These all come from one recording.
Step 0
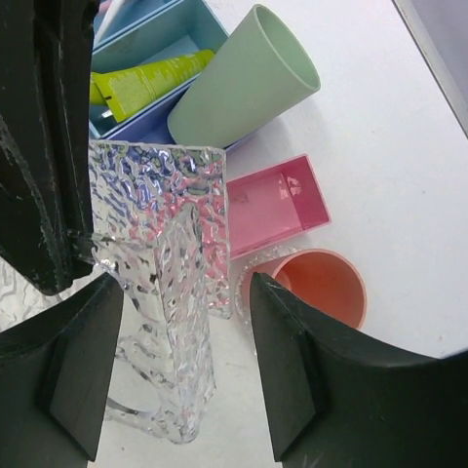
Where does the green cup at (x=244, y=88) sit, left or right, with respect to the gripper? right
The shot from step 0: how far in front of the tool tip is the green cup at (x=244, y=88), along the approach 8.0 inches
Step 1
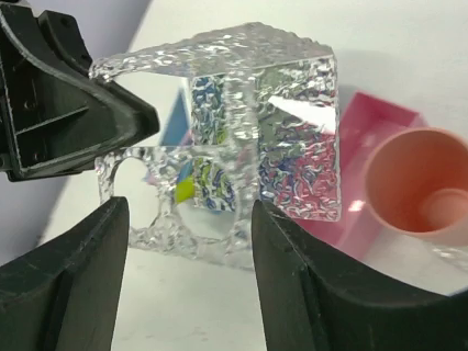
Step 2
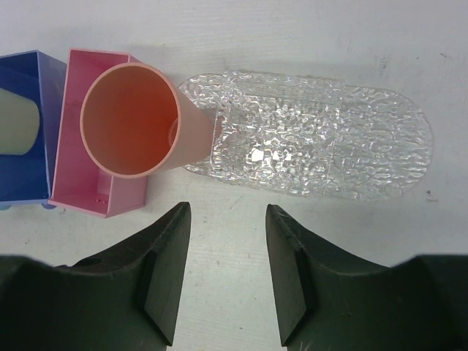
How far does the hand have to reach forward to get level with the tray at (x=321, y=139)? 5.6 inches
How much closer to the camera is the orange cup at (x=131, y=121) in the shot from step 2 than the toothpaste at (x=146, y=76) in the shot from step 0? 3.5 inches
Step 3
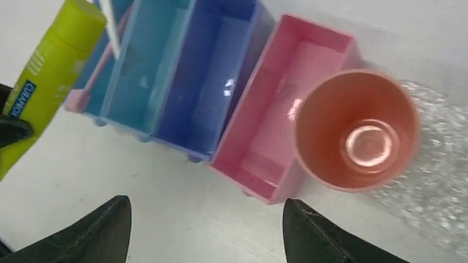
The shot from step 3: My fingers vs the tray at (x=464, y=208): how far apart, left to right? right: 9.0 inches
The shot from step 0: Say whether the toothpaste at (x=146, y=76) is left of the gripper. yes
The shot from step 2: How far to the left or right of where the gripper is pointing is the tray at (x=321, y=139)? right: 3.8 inches
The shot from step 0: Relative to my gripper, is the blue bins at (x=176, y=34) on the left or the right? left
